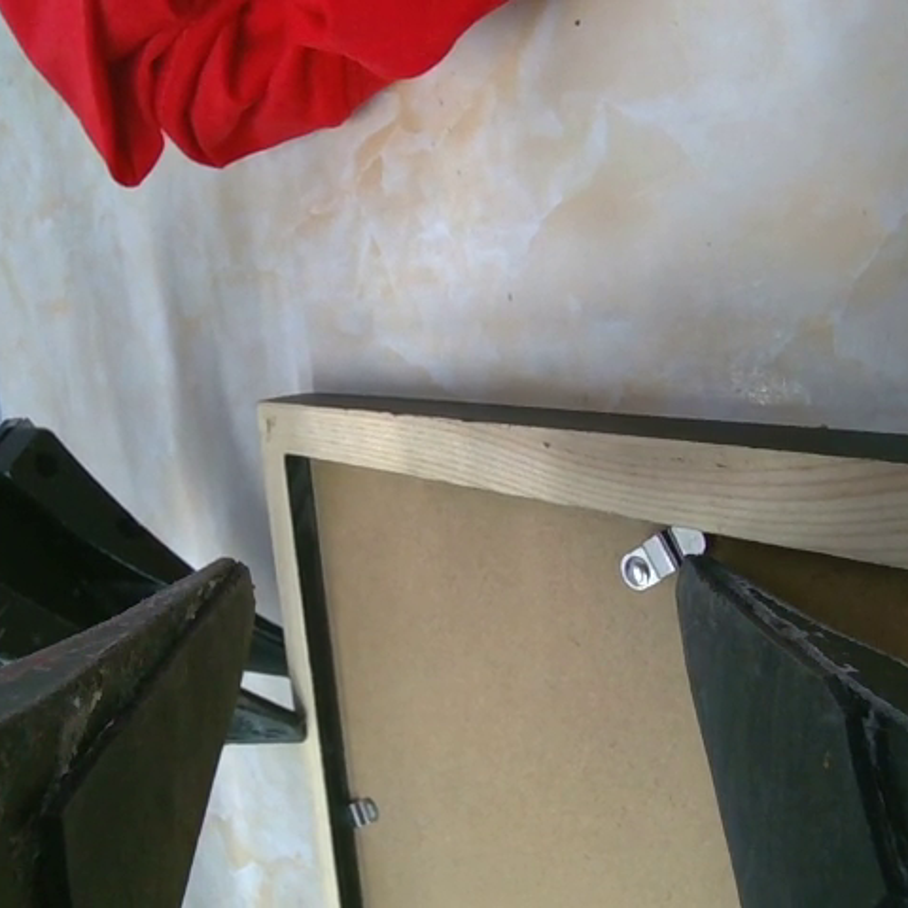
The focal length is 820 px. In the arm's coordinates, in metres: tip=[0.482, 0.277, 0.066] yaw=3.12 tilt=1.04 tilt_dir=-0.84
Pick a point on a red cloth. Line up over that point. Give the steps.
Red cloth: at (222, 74)
Where the gripper would land: (587, 538)
Error right in the picture ≈ -0.091 m
Error up in the picture ≈ 0.102 m
Picture right, in the arm's axes = (cos(yaw), sin(yaw)) = (cos(3.12), sin(3.12)) = (-1.000, 0.022)
Picture up, in the arm's axes = (-sin(yaw), cos(yaw)) = (-0.022, -1.000)
Move = error right × picture right + error up × picture up = -0.091 × (-1.000, 0.022) + 0.102 × (-0.022, -1.000) = (0.089, -0.104) m
Goal = tip + move = (0.482, 0.277) + (0.089, -0.104) = (0.571, 0.173) m
Distance to move = √(0.089² + (-0.104)²) = 0.137 m
Lined up before moving (within 0.02 m)? 0.137 ≥ 0.02, so no
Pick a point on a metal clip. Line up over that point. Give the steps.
Metal clip: at (649, 562)
Where the gripper would land: (587, 538)
Error right in the picture ≈ 0.018 m
Error up in the picture ≈ 0.000 m
Picture right, in the arm's axes = (cos(yaw), sin(yaw)) = (cos(3.12), sin(3.12)) = (-1.000, 0.022)
Picture up, in the arm's axes = (-sin(yaw), cos(yaw)) = (-0.022, -1.000)
Move = error right × picture right + error up × picture up = 0.018 × (-1.000, 0.022) + 0.000 × (-0.022, -1.000) = (-0.018, 0.000) m
Goal = tip + move = (0.482, 0.277) + (-0.018, 0.000) = (0.464, 0.277) m
Distance to move = √((-0.018)² + 0.000²) = 0.018 m
Lined up before moving (within 0.02 m)? 0.018 < 0.02, so yes
